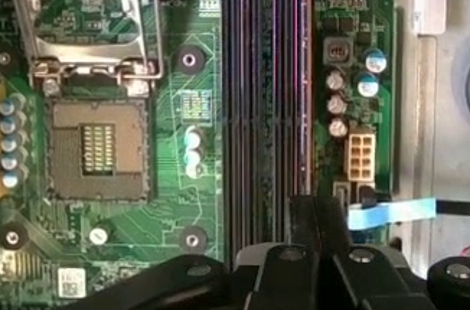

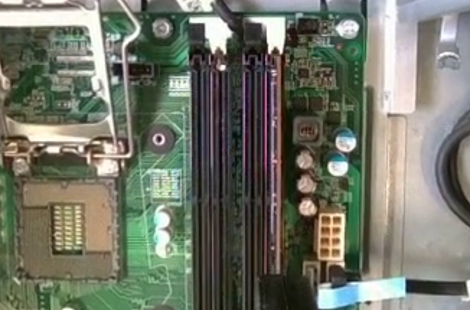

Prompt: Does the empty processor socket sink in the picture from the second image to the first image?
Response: No.

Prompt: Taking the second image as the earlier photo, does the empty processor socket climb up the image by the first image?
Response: Yes.

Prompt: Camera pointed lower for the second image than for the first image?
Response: No.

